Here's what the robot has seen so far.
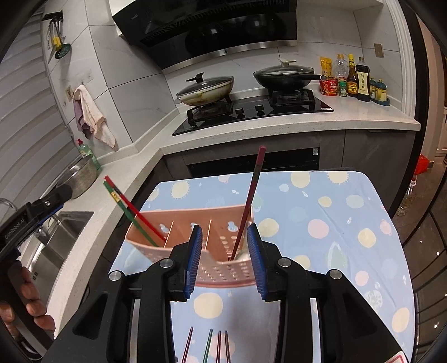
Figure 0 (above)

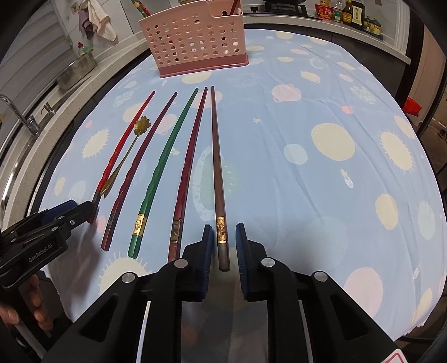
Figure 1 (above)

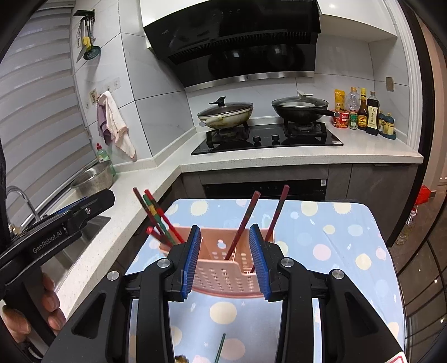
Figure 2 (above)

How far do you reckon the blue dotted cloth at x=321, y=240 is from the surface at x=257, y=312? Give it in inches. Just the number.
9.1
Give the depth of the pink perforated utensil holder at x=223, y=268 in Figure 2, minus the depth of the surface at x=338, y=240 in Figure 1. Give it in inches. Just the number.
5.1
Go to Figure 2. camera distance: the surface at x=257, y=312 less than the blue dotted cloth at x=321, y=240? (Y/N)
Y
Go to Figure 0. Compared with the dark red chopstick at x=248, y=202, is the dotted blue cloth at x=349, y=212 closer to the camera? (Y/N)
N
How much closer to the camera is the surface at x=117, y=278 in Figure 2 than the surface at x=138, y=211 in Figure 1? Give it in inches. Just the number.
3.3
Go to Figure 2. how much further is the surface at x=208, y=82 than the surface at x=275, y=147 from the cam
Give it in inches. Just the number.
9.9
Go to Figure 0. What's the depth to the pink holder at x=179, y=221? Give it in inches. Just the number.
10.1
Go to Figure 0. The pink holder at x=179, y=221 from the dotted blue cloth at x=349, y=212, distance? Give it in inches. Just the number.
13.8
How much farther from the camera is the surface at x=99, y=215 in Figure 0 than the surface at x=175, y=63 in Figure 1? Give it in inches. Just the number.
7.2
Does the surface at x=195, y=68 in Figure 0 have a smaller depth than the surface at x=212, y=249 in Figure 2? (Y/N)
N
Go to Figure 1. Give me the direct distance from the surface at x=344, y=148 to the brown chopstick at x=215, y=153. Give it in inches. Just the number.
5.3
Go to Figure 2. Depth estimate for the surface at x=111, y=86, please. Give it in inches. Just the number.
24.3
